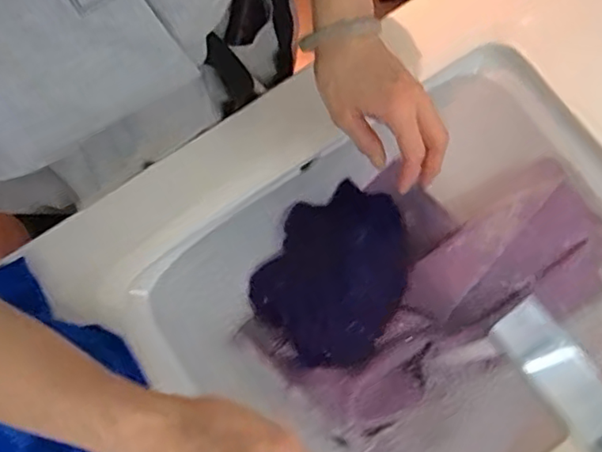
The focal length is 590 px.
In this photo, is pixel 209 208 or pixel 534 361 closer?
pixel 534 361

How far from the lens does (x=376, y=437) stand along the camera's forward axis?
0.553 meters

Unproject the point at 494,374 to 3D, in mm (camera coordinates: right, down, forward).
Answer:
(190, 144, 561)

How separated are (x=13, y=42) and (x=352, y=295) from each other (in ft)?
1.336

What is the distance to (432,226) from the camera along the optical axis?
0.619m

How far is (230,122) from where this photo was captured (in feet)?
2.074

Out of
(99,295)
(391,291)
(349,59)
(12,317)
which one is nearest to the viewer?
(12,317)

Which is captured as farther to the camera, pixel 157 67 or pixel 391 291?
pixel 391 291

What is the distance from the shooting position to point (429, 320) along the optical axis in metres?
0.592

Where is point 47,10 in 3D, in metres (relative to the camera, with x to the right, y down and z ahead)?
(-0.108, -0.091, 0.269)

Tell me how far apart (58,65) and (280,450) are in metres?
0.227

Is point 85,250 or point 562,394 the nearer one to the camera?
point 562,394

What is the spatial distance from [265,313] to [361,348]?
103mm

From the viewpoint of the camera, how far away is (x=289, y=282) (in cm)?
61.0

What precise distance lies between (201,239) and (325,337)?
0.161 meters

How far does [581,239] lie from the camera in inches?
22.88

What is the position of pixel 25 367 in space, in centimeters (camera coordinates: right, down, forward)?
(-15.5, 8.1, 33.9)

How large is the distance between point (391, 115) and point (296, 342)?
0.243 m

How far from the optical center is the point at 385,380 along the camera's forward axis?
57.5cm

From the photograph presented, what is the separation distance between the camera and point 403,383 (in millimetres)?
573

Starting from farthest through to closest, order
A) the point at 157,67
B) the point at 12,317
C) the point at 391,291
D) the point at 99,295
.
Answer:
the point at 391,291 > the point at 99,295 > the point at 12,317 > the point at 157,67

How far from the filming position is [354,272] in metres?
0.614

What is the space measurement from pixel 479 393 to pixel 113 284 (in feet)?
1.194
